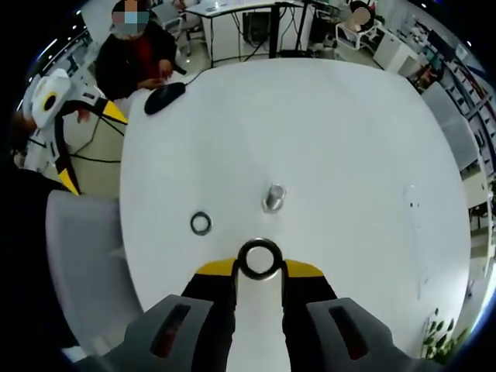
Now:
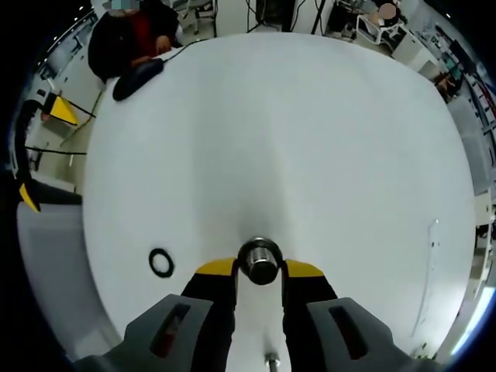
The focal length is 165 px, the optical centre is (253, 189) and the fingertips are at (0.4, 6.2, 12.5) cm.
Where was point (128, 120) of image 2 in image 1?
[158, 133]
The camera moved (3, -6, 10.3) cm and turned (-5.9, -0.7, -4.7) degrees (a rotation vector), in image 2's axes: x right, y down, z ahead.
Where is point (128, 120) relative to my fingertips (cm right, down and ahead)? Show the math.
In image 1: (158, 133)
Lens distortion: too large to triangulate
Depth ≈ 17.7 cm
Right of the camera ≈ -18.8 cm
Down from the camera ≈ -10.4 cm
Offset = (right, down, depth) - fingertips = (-18.8, -10.4, 17.7) - (0.4, 6.2, 12.5) = (-19.2, -16.6, 5.2) cm
Between the fingers? no
